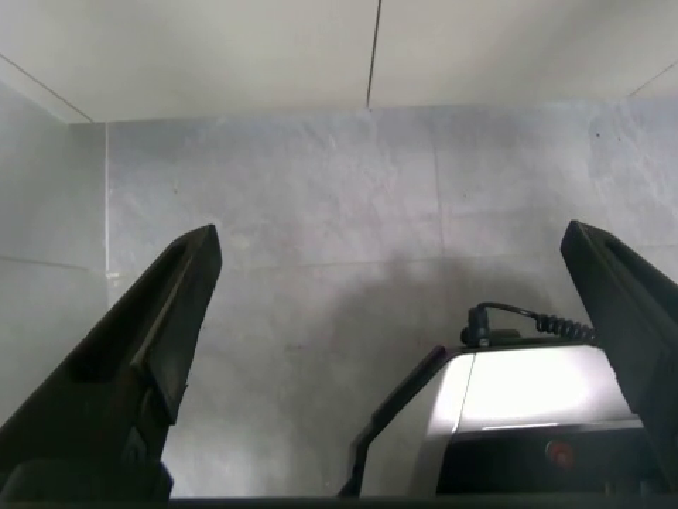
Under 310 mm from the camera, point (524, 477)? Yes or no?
No
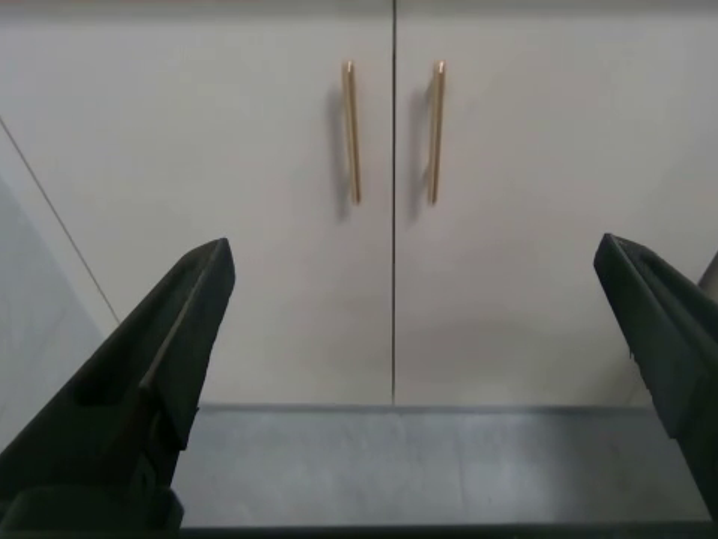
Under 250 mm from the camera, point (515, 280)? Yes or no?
No
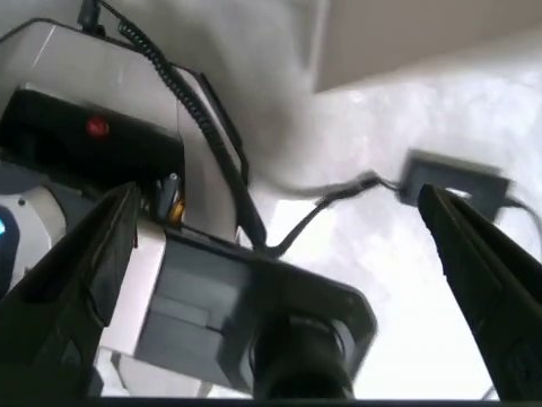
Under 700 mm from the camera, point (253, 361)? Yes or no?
Yes
